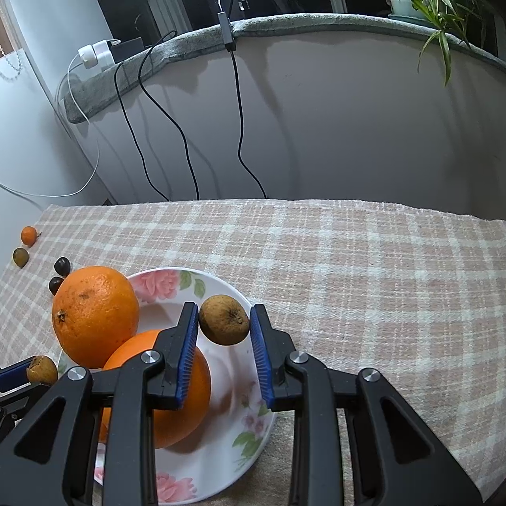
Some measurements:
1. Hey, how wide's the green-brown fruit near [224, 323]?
I'd estimate 2.4 cm.
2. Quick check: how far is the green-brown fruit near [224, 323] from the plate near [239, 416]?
About 6.4 cm apart.
